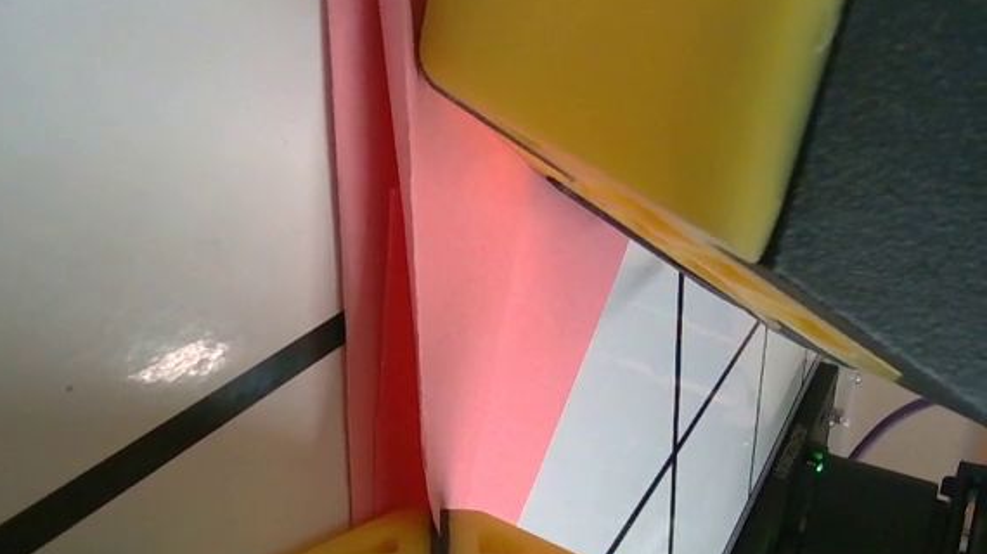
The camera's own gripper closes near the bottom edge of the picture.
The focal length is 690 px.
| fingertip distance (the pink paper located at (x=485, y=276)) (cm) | 3.8 |
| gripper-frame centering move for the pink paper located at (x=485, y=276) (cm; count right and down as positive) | (0.6, -3.2) |
